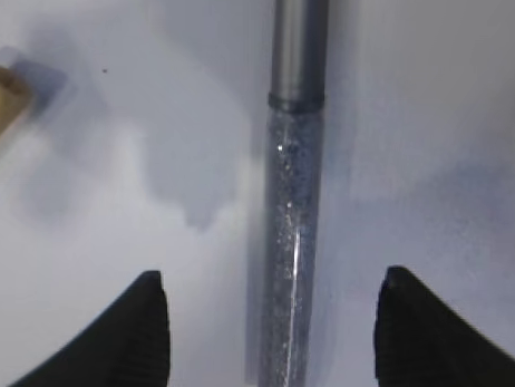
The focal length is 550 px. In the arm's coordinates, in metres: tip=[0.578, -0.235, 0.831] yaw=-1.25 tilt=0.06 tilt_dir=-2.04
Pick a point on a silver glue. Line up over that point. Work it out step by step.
Silver glue: at (290, 248)
Where the gripper would land: (265, 232)
Gap right in the picture ≈ 0.007 m
Gap up in the picture ≈ -0.004 m
Picture right, in the arm's axes = (cos(yaw), sin(yaw)) = (cos(-1.25), sin(-1.25)) = (0.315, -0.949)
Picture up, in the arm's axes = (-sin(yaw), cos(yaw)) = (0.949, 0.315)
Move = gap right × picture right + gap up × picture up = 0.007 × (0.315, -0.949) + (-0.004) × (0.949, 0.315) = (-0.002, -0.008) m
Target = tip + move = (0.578, -0.235) + (-0.002, -0.008) = (0.576, -0.243) m
Distance to move = √((-0.002)² + (-0.008)²) = 0.008 m
Lined up before the move (within 0.02 m)? 0.008 < 0.02, so yes
